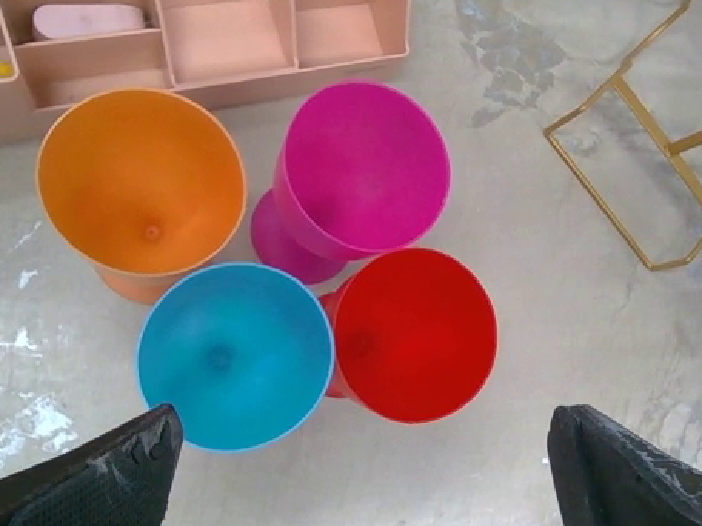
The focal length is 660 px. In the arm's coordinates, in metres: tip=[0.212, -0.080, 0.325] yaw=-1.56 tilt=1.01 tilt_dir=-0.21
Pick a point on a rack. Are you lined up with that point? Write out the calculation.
Rack: pixel (274, 6)
Spot straight below the gripper: (261, 408)
Offset right in the image ≈ 0.009 m
Offset up in the image ≈ 0.265 m
Image right, in the arm's axes = (cos(yaw), sin(yaw)) = (cos(-1.56), sin(-1.56)) = (0.011, -1.000)
Image up, in the arm's axes = (-sin(yaw), cos(yaw)) = (1.000, 0.011)
Move = offset right × image right + offset up × image up = 0.009 × (0.011, -1.000) + 0.265 × (1.000, 0.011) = (0.265, -0.006) m
Goal = tip + move = (0.212, -0.080) + (0.265, -0.006) = (0.477, -0.086) m
Length of the move = √(0.265² + (-0.006)²) = 0.265 m
Lined up (within 0.02 m)? 0.265 ≥ 0.02, so no
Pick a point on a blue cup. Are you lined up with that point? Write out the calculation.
Blue cup: pixel (237, 346)
Spot straight below the gripper: (261, 408)
Offset right in the image ≈ -0.008 m
Offset up in the image ≈ 0.035 m
Image right, in the arm's axes = (cos(yaw), sin(yaw)) = (cos(-1.56), sin(-1.56)) = (0.011, -1.000)
Image up, in the arm's axes = (-sin(yaw), cos(yaw)) = (1.000, 0.011)
Move = offset right × image right + offset up × image up = -0.008 × (0.011, -1.000) + 0.035 × (1.000, 0.011) = (0.035, 0.008) m
Goal = tip + move = (0.212, -0.080) + (0.035, 0.008) = (0.247, -0.072) m
Length of the move = √(0.035² + 0.008²) = 0.036 m
Lined up (within 0.02 m)? 0.036 ≥ 0.02, so no
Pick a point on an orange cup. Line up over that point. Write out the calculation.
Orange cup: pixel (137, 162)
Spot straight below the gripper: (261, 408)
Offset right in the image ≈ -0.065 m
Offset up in the image ≈ 0.123 m
Image right, in the arm's axes = (cos(yaw), sin(yaw)) = (cos(-1.56), sin(-1.56)) = (0.011, -1.000)
Image up, in the arm's axes = (-sin(yaw), cos(yaw)) = (1.000, 0.011)
Move = offset right × image right + offset up × image up = -0.065 × (0.011, -1.000) + 0.123 × (1.000, 0.011) = (0.122, 0.066) m
Goal = tip + move = (0.212, -0.080) + (0.122, 0.066) = (0.334, -0.014) m
Length of the move = √(0.122² + 0.066²) = 0.139 m
Lined up before the move (within 0.02 m)? 0.139 ≥ 0.02, so no
